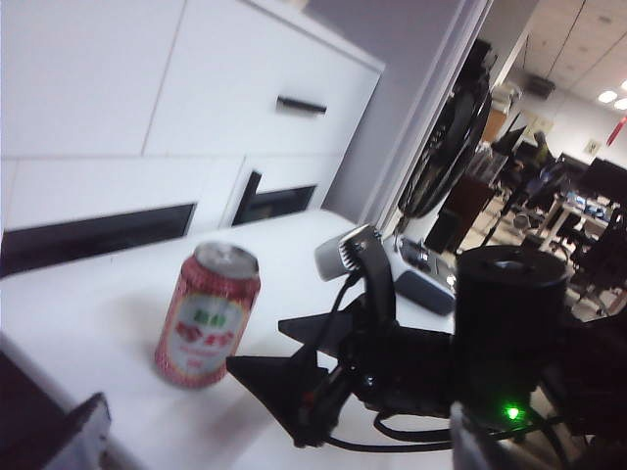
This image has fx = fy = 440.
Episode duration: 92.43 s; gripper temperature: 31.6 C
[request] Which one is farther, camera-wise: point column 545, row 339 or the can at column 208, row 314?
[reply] the can at column 208, row 314
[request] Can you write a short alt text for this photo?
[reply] A black robotic gripper reaches toward a drink can on a white surface, with a cluttered room in the background.
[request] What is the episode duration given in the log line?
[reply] The episode duration is 92.43 s.
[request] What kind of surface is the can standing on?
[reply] A smooth white tabletop or counter
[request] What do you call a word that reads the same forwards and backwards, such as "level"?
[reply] A word that reads the same in both directions is called a palindrome.
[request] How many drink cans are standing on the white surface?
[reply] There is one drink can on the white surface.
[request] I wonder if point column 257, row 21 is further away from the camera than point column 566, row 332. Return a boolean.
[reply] true
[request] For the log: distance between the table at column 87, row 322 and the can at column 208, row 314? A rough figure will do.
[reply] 0.13 meters
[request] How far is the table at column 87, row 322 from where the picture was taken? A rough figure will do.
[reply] 0.39 meters
